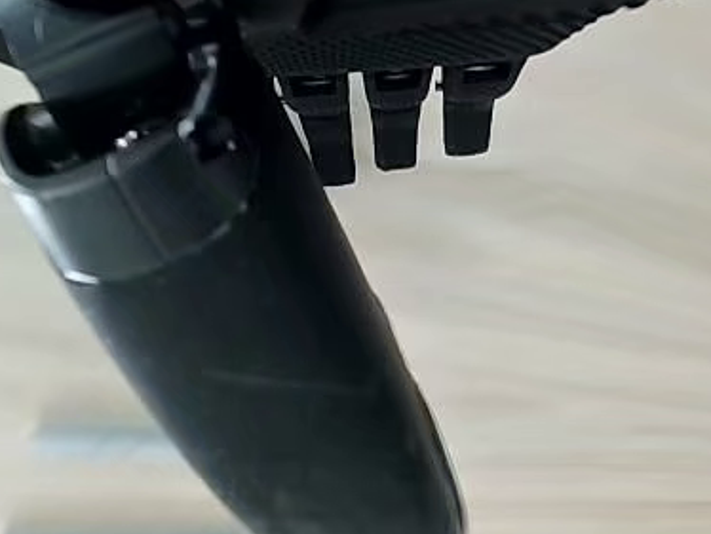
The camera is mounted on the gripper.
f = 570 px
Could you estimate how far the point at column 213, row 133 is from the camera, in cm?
About 5.4 cm from the camera.
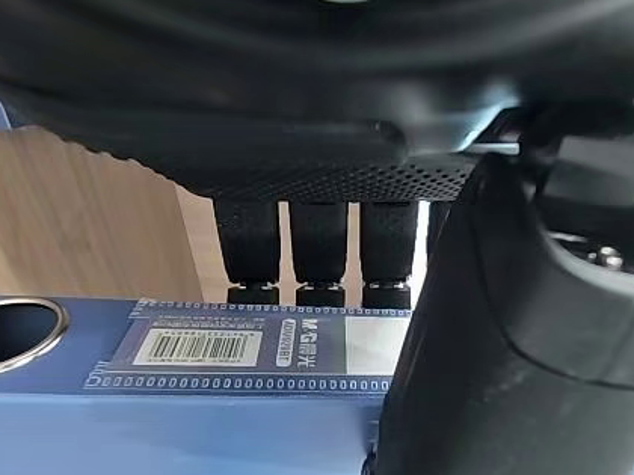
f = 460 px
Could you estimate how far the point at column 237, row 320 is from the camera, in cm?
About 12.1 cm from the camera.
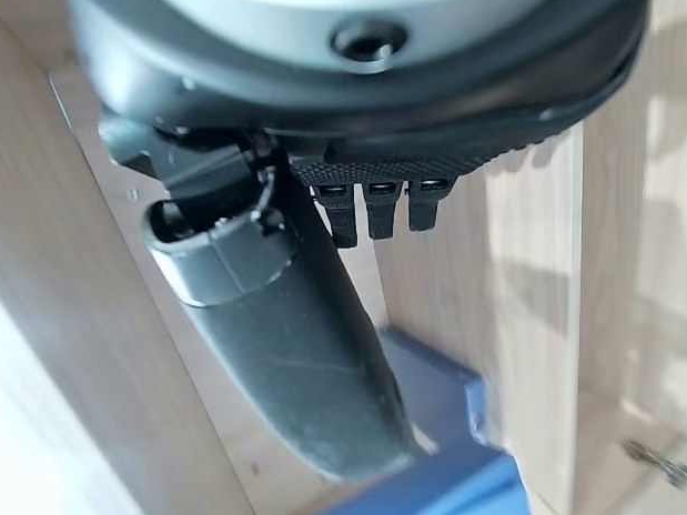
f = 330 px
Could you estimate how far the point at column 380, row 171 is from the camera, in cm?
About 8.0 cm from the camera.
